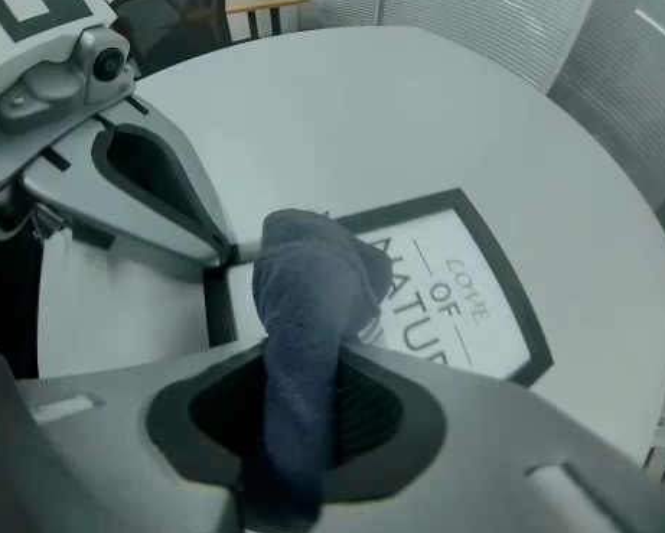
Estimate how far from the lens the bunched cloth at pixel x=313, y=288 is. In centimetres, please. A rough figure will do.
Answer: 9 centimetres
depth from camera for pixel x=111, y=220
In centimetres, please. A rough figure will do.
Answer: 6 centimetres
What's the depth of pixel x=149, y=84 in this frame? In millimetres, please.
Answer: 251 millimetres
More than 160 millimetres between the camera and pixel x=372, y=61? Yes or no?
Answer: Yes
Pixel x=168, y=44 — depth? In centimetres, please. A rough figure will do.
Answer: 46 centimetres
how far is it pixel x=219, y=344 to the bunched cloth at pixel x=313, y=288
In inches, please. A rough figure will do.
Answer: 3 inches
